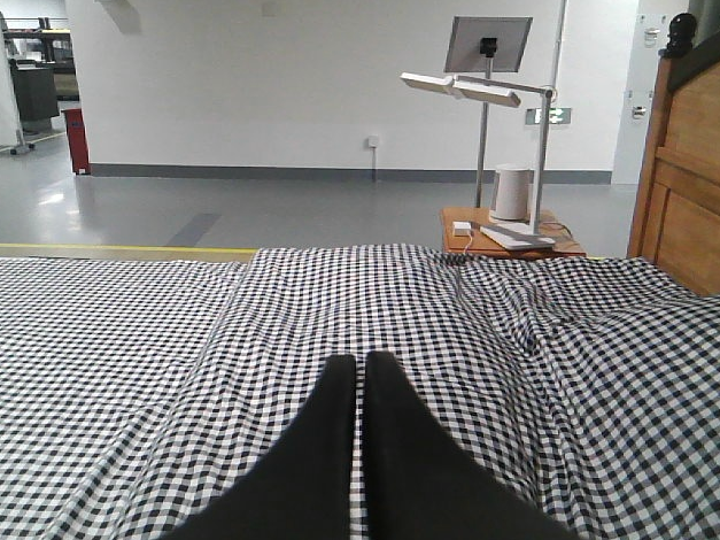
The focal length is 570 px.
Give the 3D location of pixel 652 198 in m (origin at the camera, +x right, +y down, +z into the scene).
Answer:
(0.723, -0.178, 1.410)

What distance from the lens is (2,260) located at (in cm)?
155.2

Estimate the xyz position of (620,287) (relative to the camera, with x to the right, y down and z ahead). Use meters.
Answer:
(0.579, 0.039, 1.272)

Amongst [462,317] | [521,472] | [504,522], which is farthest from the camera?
[462,317]

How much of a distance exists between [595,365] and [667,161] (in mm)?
736

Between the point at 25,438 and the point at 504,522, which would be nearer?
the point at 504,522

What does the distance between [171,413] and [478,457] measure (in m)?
0.432

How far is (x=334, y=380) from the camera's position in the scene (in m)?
0.104

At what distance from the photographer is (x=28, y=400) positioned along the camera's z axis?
3.061 ft

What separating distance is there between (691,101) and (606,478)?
0.933 m

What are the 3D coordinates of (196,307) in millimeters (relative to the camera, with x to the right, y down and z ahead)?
(-359, 82, 1265)

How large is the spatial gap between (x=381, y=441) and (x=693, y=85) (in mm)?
1438

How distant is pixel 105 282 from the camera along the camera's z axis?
4.589 feet

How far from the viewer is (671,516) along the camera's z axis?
630 millimetres

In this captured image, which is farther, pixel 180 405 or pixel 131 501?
pixel 180 405

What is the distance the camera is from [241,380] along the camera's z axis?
2.867 feet

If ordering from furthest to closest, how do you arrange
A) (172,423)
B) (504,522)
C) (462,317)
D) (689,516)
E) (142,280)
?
1. (142,280)
2. (462,317)
3. (172,423)
4. (689,516)
5. (504,522)

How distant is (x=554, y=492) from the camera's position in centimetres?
70.6

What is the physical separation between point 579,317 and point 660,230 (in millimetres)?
501

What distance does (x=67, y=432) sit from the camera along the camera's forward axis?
2.820 feet

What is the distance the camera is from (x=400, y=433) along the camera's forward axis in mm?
84

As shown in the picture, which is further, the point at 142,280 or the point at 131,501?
the point at 142,280

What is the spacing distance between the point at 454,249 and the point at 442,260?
288mm
